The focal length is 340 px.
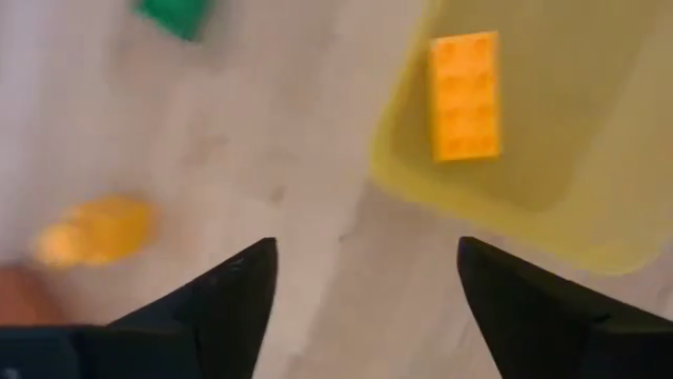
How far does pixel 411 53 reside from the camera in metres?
0.20

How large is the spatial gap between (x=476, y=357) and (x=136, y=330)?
235 millimetres

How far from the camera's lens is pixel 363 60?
0.20 metres

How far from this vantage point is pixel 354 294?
0.23m

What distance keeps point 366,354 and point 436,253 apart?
87 mm

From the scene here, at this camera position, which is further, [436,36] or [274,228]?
[274,228]

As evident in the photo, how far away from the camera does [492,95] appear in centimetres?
17.6

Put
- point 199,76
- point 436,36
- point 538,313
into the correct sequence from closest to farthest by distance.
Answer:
1. point 538,313
2. point 436,36
3. point 199,76

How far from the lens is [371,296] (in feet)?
0.75

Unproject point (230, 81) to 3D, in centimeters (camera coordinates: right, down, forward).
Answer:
(-6.9, -7.1, 21.6)

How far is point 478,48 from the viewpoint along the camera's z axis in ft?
0.57

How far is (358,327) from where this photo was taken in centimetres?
23.3

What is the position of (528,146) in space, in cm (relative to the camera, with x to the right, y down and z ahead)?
(11.0, -2.7, 19.8)

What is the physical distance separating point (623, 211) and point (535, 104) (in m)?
0.08

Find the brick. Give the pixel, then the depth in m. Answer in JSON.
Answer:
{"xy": [465, 95], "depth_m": 0.178}

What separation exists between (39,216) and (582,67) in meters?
0.38

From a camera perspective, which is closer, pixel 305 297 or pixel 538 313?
pixel 538 313

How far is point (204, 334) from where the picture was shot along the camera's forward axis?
5.6 cm
